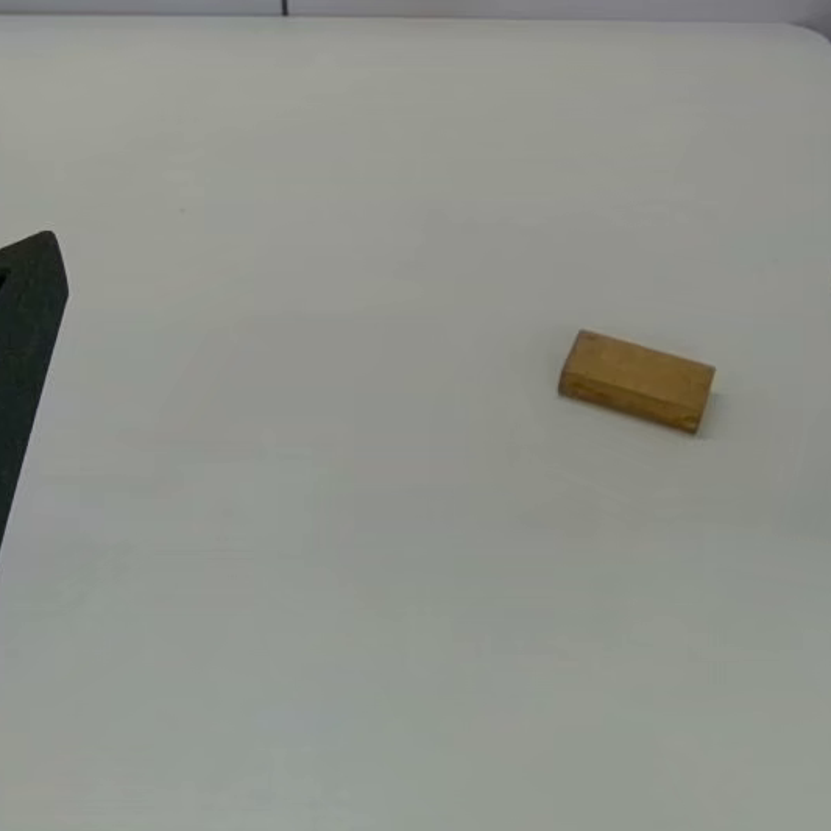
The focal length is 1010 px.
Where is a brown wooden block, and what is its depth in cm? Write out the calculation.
Pixel: (635, 379)
Edges: (566, 360), (707, 401)
Apparent size = √((707 - 566)² + (401 - 360)²) = 147 px
Real size ≈ 5.8 cm
Depth = focal length × real size / apparent size = 1010 × 5.8 / 147 = 39.9 cm
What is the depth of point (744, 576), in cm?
35.6
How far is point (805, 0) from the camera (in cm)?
68.6
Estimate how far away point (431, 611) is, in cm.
34.7
